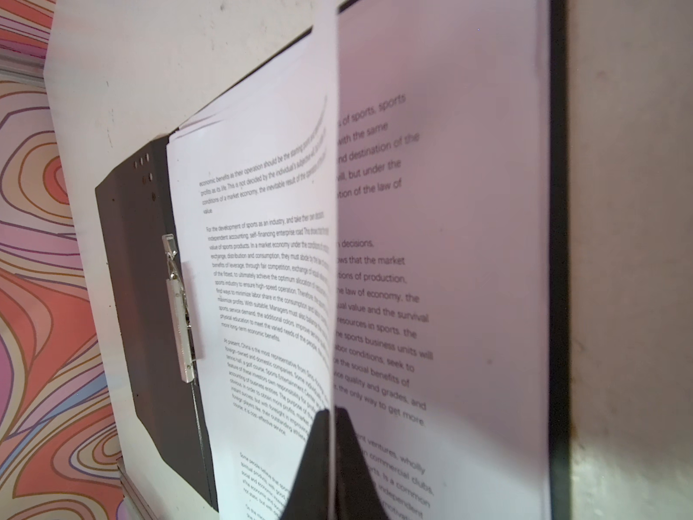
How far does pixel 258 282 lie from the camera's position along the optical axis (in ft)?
0.538

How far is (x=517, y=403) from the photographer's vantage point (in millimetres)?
94

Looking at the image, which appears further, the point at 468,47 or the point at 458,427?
the point at 458,427

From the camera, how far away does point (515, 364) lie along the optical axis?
92 millimetres

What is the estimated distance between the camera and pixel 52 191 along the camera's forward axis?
52.4cm

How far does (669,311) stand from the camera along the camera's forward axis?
0.237 ft

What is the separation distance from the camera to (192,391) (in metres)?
0.244

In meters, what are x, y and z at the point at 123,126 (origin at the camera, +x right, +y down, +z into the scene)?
(-0.221, -0.123, 0.274)

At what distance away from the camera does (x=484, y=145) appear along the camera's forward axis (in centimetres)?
8.7

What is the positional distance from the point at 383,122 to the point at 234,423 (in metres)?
0.210

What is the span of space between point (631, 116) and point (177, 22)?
243 mm

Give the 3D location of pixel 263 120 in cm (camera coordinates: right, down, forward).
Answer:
(-4.1, -6.4, 14.1)

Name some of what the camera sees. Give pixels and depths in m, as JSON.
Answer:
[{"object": "top sheet", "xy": [279, 278], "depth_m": 0.152}]

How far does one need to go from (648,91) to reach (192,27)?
22.0 cm

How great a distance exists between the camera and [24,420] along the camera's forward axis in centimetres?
48.0

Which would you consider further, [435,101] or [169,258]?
[169,258]

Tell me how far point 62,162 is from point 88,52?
27.8cm

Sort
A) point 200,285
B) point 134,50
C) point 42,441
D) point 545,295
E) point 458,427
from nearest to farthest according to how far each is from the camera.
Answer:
point 545,295 → point 458,427 → point 200,285 → point 134,50 → point 42,441
